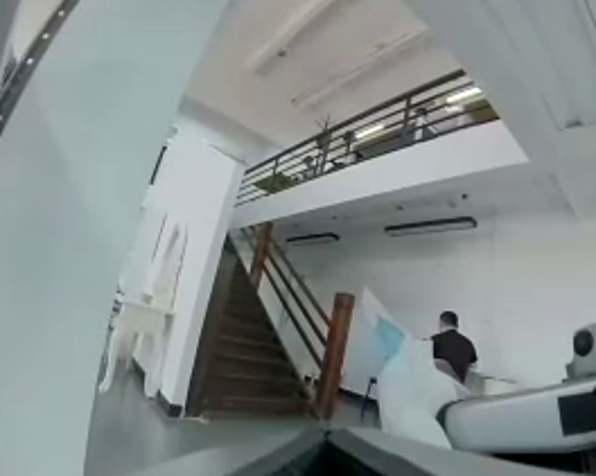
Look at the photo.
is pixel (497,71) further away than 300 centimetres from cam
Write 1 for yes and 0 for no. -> 0
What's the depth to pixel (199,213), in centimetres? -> It's about 284.2 centimetres away.
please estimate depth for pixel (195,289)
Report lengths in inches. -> I'd estimate 96.0 inches.
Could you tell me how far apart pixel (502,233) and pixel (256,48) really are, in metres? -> Somewhere around 4.747 metres.
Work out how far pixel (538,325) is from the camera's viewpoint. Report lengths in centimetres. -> 257.4 centimetres, roughly.
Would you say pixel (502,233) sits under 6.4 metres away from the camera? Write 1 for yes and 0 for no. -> 1
